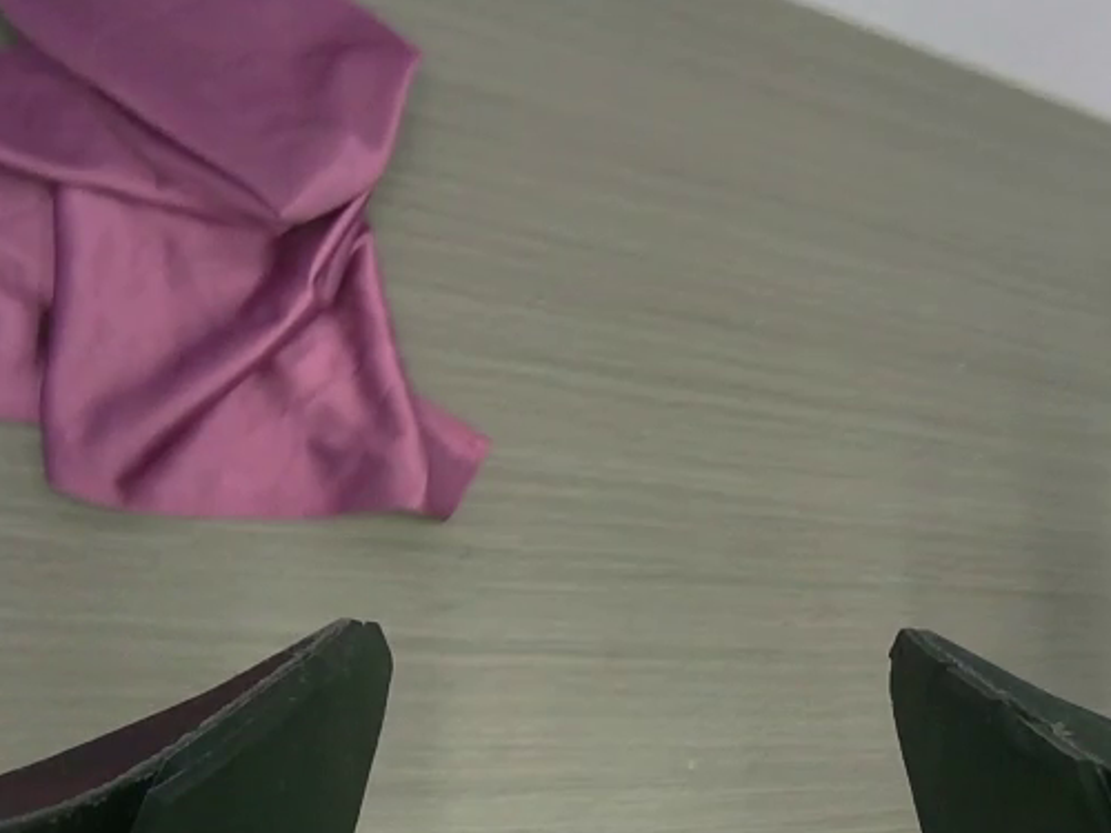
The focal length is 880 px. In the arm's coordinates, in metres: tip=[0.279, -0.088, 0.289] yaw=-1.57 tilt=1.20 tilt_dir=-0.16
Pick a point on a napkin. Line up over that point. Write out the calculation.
Napkin: at (187, 285)
Spot straight below the gripper: (409, 735)
Offset right in the image: about -0.116 m
Offset up in the image: about 0.195 m
Image right, in the arm's axes = (cos(yaw), sin(yaw)) = (cos(-1.57), sin(-1.57)) = (0.001, -1.000)
Image up, in the arm's axes = (-sin(yaw), cos(yaw)) = (1.000, 0.001)
Move = offset right * image right + offset up * image up = -0.116 * (0.001, -1.000) + 0.195 * (1.000, 0.001) = (0.195, 0.116) m
Goal = tip + move = (0.279, -0.088) + (0.195, 0.116) = (0.474, 0.028) m
Distance to move = sqrt(0.195^2 + 0.116^2) = 0.227 m
Lined up before the move (within 0.02 m)? 0.227 >= 0.02, so no
